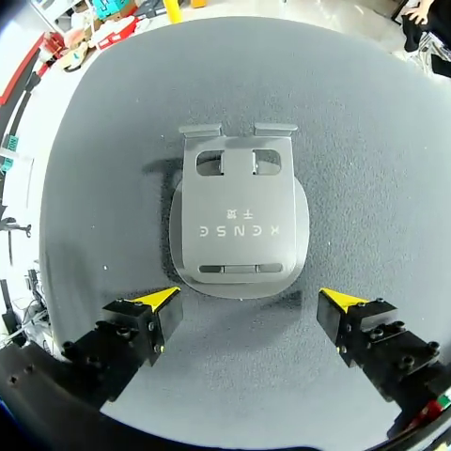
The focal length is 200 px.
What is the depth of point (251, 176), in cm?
9.9
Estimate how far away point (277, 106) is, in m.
0.119
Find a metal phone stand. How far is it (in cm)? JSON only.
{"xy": [240, 193], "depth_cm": 9.9}
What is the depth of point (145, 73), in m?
0.117
